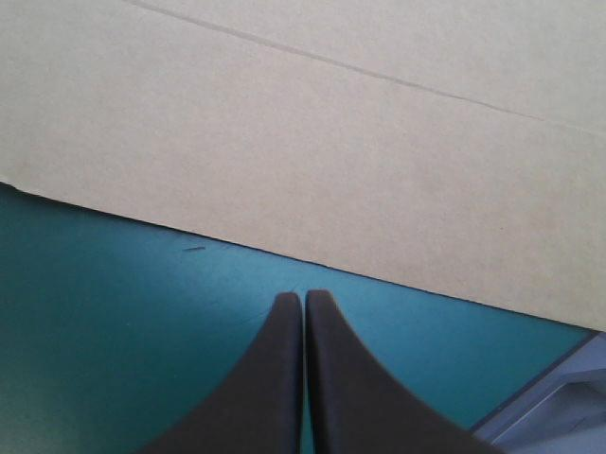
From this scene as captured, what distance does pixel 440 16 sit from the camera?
25.1 cm

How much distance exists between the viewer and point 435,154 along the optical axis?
0.232 m

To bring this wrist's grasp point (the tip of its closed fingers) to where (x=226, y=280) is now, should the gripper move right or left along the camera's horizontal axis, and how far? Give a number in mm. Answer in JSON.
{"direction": "left", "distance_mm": 33}

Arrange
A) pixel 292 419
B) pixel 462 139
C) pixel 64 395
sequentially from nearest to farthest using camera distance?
pixel 292 419
pixel 64 395
pixel 462 139

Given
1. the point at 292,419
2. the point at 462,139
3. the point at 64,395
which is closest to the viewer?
the point at 292,419

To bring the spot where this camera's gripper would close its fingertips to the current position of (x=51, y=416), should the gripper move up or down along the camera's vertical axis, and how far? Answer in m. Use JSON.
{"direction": "down", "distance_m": 0.050}

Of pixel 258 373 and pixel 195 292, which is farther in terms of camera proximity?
pixel 195 292

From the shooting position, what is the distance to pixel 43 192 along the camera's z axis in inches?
7.87

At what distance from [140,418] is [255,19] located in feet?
0.614

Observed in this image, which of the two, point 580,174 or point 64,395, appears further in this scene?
point 580,174

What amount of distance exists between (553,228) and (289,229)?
0.131 meters

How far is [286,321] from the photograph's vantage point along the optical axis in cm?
9.9

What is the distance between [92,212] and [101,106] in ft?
0.160

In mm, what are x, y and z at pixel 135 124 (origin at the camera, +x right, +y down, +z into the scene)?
(-74, -36, 213)

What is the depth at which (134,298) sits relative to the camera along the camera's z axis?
196 mm

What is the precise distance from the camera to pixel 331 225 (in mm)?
215

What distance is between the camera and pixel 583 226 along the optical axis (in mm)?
236

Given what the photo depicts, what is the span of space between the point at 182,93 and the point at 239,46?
37 mm

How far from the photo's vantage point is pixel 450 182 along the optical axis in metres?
0.230

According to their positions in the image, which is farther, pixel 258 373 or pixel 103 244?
pixel 103 244

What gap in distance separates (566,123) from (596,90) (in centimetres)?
2.9

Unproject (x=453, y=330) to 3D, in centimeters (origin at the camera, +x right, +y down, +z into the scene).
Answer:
(7.0, 5.8, 21.3)

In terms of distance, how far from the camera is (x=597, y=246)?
234 millimetres

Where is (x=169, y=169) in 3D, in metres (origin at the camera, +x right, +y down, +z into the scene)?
(-0.058, -0.015, 0.210)

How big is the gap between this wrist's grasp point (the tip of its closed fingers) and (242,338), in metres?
0.086

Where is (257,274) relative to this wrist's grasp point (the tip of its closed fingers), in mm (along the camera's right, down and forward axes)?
(-20, 0, 86)

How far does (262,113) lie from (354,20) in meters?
0.072
